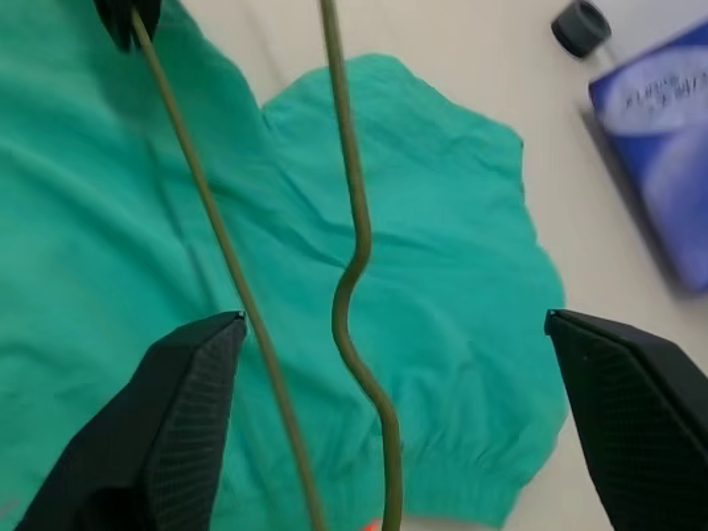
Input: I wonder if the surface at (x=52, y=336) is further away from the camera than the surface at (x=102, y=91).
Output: no
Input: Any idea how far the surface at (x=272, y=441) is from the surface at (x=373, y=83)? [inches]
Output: about 10.4in
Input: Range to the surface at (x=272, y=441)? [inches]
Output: about 9.5in
